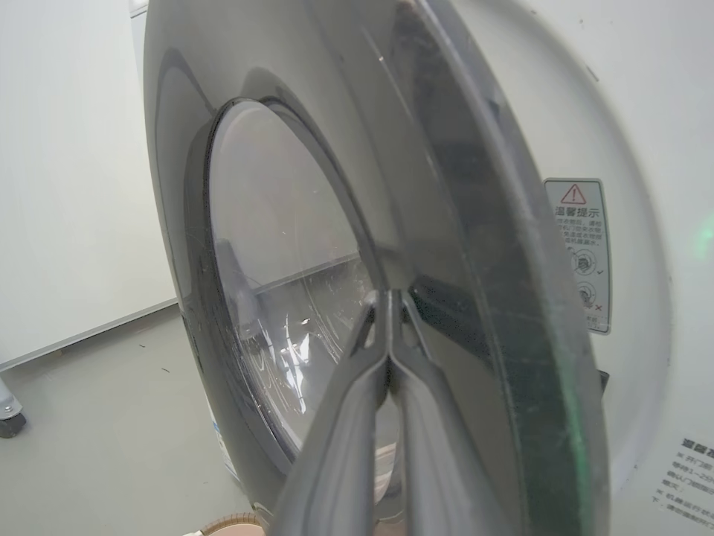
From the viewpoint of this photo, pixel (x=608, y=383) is 6.9 inches away.
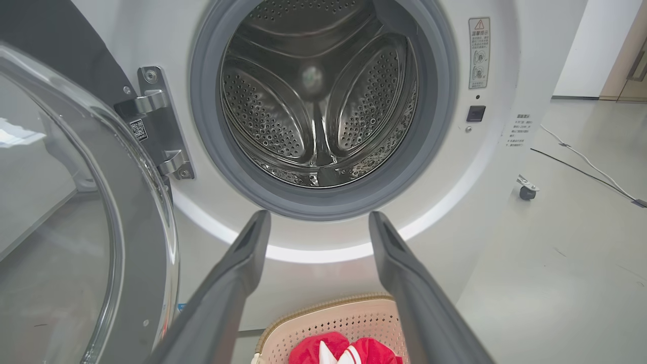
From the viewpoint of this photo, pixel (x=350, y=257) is 16.1 inches away.
